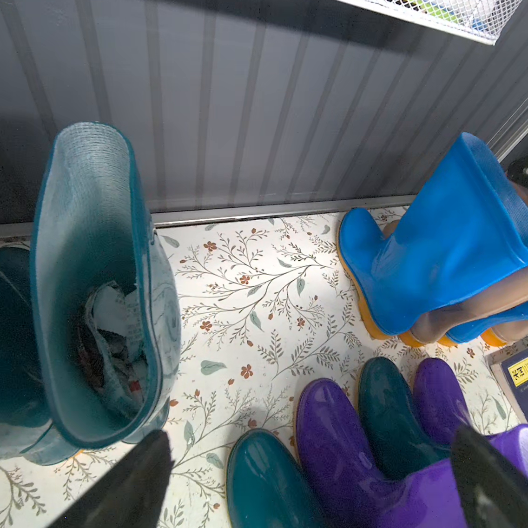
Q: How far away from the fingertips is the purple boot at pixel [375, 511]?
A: 25.6 centimeters.
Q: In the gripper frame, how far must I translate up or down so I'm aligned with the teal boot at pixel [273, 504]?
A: 24.8 centimeters down.
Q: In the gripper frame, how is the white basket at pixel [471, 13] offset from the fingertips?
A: 15.8 centimeters to the right; 15.5 centimeters up; 31.0 centimeters forward.
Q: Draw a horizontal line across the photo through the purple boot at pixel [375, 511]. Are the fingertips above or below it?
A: Above.
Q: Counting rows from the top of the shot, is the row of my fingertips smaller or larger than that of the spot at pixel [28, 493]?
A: Smaller.
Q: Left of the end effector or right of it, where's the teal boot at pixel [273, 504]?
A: Left.
